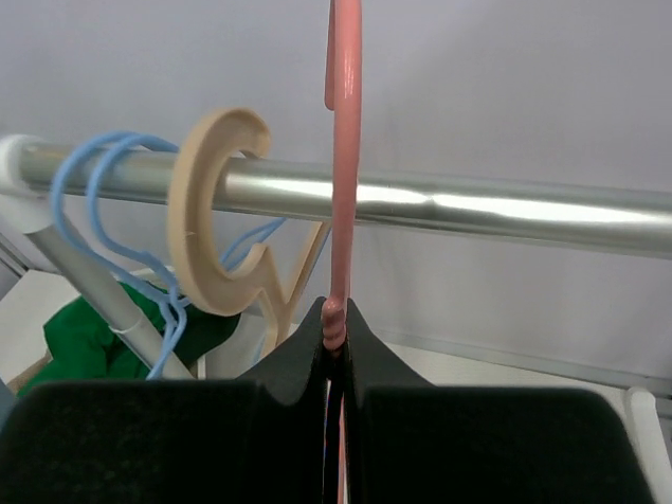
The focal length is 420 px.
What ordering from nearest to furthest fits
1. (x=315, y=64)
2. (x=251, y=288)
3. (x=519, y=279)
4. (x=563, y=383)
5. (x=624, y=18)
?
(x=251, y=288) < (x=624, y=18) < (x=315, y=64) < (x=519, y=279) < (x=563, y=383)

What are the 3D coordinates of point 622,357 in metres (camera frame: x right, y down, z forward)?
(0.404, 0.148, 0.570)

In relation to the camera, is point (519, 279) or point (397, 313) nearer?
point (519, 279)

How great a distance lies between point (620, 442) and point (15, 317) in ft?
3.17

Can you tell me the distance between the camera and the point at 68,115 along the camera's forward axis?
0.48 meters

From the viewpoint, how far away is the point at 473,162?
0.39 meters

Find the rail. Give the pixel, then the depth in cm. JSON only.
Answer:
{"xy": [506, 209], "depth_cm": 12.0}

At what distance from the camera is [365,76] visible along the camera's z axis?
1.163 feet

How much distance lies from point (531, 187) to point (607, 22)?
24.4 cm

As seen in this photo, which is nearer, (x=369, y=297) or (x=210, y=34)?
(x=210, y=34)

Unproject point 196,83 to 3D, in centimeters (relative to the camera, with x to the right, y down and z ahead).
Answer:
(-13.6, -16.5, 40.3)

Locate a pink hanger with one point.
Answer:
(343,156)

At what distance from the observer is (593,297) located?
0.49 metres

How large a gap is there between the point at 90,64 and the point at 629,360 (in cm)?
76.3

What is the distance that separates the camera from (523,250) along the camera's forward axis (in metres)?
0.47

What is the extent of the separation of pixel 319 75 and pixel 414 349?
0.44 meters

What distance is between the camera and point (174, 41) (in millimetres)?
376

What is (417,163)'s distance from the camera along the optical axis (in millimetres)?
410

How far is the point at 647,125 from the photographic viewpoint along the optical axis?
12.75 inches
